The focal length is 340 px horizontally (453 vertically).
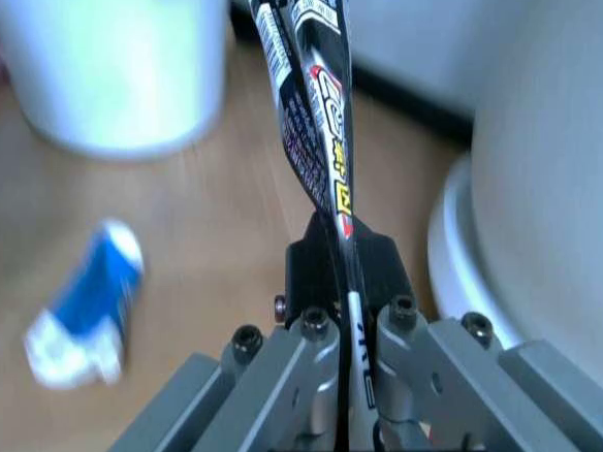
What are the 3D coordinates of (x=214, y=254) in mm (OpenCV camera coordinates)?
(-117, 28, 441)

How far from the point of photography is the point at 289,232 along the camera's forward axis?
48.6 centimetres

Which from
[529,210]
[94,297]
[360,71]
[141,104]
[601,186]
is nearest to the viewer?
[601,186]

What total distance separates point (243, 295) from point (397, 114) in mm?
505

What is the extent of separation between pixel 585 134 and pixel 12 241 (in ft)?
1.909

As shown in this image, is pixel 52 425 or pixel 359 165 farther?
pixel 359 165

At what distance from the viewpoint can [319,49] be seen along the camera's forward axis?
0.119m

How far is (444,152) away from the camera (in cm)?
68.4

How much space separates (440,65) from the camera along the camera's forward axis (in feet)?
2.242

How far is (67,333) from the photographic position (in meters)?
0.306

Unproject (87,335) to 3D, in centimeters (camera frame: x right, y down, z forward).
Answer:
(-20.8, 8.0, 31.5)

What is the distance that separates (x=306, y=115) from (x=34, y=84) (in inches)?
20.64

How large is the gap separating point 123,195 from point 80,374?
215mm

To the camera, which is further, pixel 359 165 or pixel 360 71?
pixel 360 71

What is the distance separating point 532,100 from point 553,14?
0.156 feet

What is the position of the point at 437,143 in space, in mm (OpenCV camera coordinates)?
(285, -129, 697)

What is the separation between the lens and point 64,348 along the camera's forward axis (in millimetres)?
306

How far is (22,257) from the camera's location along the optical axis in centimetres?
39.0

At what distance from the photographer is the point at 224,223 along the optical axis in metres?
0.476

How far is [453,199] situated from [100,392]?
418mm

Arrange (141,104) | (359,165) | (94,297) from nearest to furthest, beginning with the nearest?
(94,297), (141,104), (359,165)

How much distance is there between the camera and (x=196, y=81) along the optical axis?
0.542 m

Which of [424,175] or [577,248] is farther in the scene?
[424,175]
